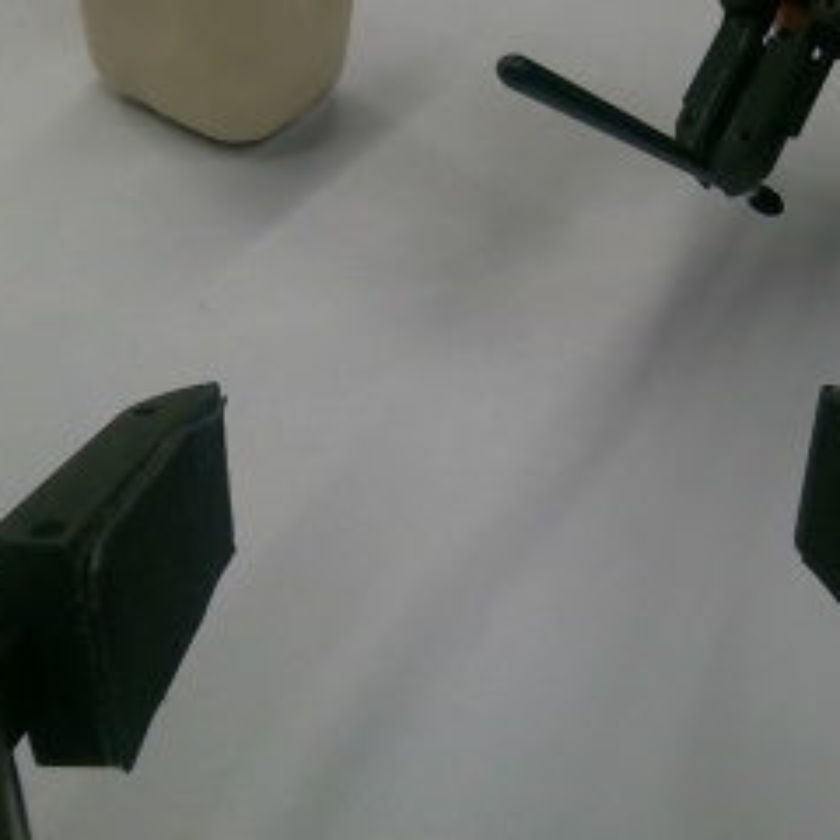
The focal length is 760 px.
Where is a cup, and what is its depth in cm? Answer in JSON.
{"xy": [222, 61], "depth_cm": 25.5}
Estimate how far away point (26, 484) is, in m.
0.19
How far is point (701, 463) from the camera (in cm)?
24.4
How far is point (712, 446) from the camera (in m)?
0.25
